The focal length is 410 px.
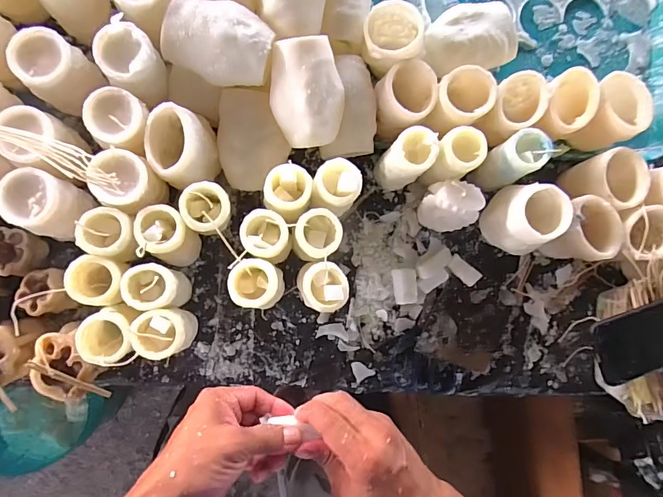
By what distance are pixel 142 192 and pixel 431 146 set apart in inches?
12.58

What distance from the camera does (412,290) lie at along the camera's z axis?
0.532m

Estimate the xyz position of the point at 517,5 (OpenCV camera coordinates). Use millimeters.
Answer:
(260, -342, 590)

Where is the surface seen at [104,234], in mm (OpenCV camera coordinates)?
(-236, -15, 419)

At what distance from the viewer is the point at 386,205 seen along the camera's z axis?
56.6 centimetres

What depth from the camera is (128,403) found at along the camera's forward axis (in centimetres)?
113.1

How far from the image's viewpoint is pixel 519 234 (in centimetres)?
48.0

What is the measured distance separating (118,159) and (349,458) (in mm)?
359

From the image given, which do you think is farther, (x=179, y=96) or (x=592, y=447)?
(x=592, y=447)

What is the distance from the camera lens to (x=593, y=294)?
0.584m

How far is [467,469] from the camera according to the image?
2.688 feet

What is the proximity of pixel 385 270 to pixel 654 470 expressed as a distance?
454mm

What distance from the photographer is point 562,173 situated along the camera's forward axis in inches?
22.95

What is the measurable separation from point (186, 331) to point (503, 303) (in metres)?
0.407

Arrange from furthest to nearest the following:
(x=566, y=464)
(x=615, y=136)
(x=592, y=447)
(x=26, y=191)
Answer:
(x=592, y=447) → (x=566, y=464) → (x=615, y=136) → (x=26, y=191)

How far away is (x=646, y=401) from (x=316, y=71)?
554 mm

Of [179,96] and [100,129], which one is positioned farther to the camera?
[179,96]

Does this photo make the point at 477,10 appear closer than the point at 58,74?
No

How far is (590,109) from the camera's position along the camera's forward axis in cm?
50.7

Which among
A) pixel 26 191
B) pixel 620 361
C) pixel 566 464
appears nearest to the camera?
pixel 26 191

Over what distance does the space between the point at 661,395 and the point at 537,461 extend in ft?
0.780

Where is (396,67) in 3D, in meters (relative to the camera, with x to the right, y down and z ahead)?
(0.074, -0.209, 0.479)

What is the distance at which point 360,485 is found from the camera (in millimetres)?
331
